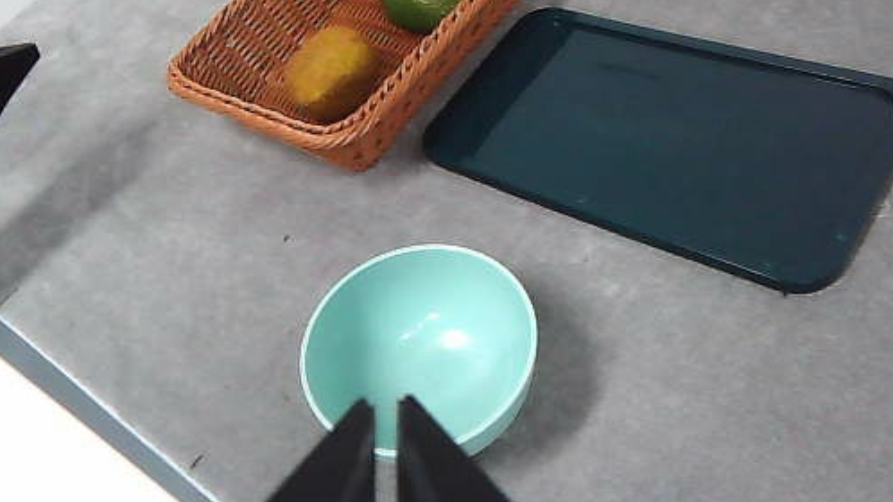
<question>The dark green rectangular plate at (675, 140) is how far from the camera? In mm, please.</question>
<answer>500 millimetres</answer>
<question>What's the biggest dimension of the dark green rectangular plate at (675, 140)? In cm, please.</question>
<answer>27.4 centimetres</answer>
